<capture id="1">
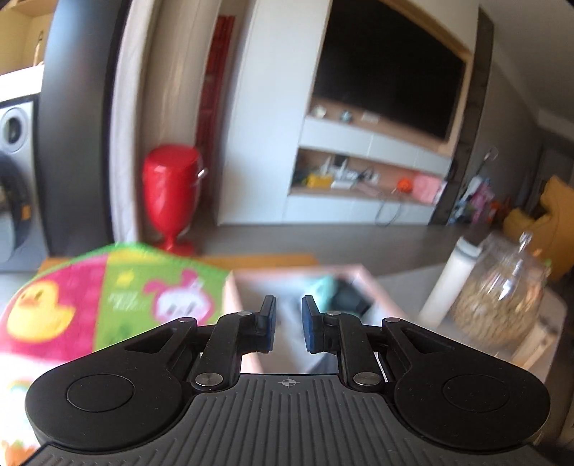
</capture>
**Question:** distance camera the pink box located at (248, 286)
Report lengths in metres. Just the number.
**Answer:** 0.34

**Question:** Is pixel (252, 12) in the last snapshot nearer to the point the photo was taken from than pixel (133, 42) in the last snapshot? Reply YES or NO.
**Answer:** NO.

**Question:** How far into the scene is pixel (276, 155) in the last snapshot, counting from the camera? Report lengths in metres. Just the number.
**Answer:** 1.65

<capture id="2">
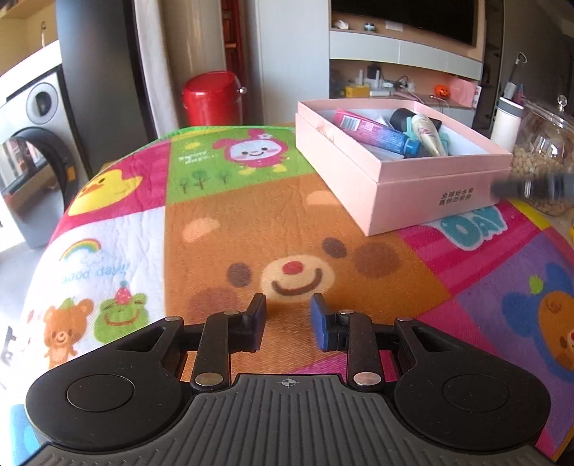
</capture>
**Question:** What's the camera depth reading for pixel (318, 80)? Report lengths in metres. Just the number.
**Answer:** 1.52

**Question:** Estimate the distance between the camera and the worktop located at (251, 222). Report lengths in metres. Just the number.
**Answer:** 0.24

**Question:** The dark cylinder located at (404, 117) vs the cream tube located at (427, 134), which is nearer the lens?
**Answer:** cream tube

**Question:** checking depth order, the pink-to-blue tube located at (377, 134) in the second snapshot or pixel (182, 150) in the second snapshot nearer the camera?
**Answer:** pink-to-blue tube located at (377, 134) in the second snapshot

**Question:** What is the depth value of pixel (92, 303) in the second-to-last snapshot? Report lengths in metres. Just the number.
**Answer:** 0.29

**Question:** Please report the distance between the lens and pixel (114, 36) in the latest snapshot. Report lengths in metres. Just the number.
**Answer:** 0.67

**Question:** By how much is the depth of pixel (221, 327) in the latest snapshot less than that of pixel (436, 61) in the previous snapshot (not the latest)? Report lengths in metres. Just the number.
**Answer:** 1.69

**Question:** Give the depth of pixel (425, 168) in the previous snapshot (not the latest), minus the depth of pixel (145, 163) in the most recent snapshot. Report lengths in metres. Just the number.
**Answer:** 1.90

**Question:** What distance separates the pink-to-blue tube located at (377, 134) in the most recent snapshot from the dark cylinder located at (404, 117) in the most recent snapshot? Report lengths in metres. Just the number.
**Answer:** 0.10

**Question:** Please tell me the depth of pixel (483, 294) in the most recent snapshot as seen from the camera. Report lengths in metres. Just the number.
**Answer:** 0.17

